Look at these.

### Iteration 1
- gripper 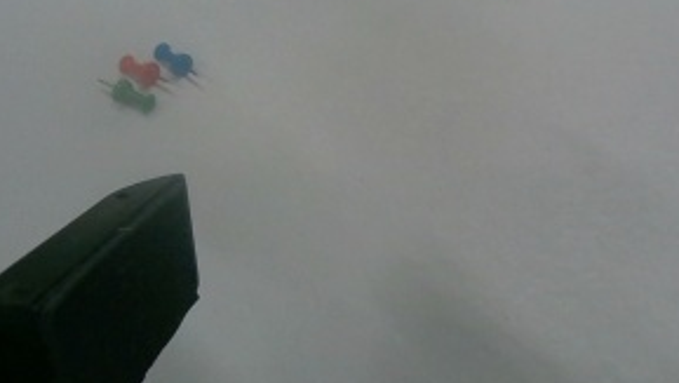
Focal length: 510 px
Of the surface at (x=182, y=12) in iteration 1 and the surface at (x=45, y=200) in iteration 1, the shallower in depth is the surface at (x=45, y=200) in iteration 1.
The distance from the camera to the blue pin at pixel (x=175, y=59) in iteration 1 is 199 millimetres.

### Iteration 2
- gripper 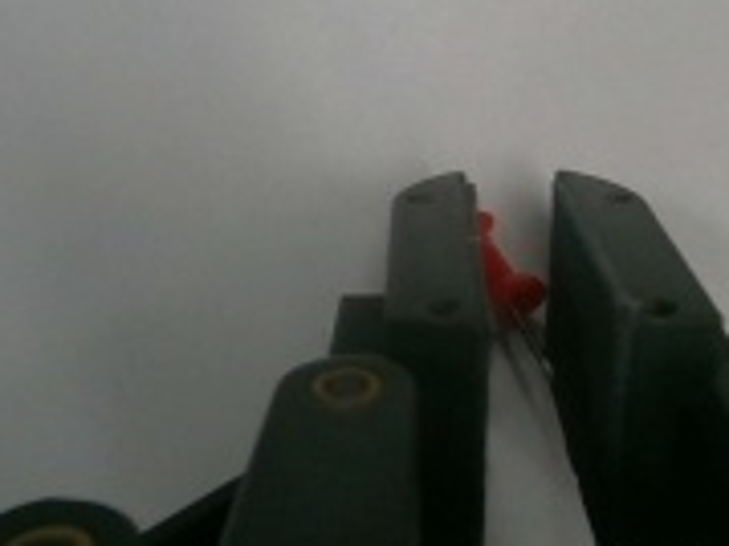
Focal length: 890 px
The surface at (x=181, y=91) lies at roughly 119 millimetres from the camera.
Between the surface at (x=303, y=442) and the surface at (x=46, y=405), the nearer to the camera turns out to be the surface at (x=303, y=442).

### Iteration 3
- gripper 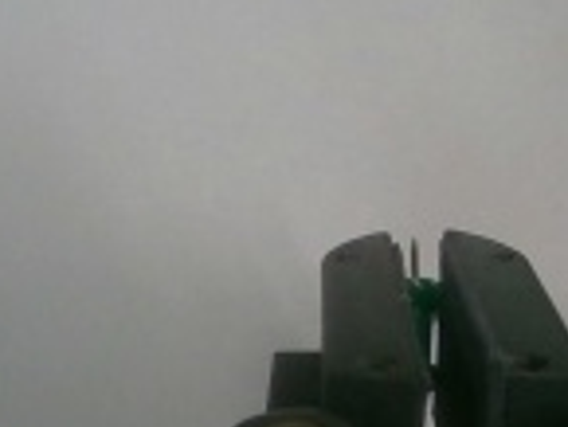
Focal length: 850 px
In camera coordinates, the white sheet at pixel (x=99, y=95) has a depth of 174 millimetres.

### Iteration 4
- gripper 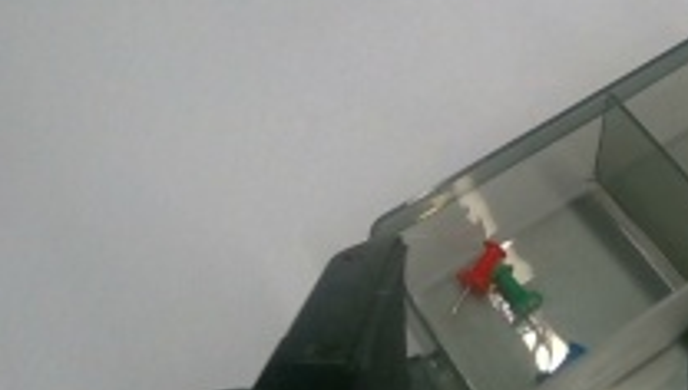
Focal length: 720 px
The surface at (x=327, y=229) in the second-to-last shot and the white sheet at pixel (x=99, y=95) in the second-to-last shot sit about 54 millimetres from each other.
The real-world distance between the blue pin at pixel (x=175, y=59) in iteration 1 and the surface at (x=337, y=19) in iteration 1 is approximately 64 millimetres.
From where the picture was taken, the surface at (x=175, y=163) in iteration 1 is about 184 millimetres away.
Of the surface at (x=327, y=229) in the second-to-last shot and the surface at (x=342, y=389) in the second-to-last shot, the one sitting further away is the surface at (x=327, y=229) in the second-to-last shot.
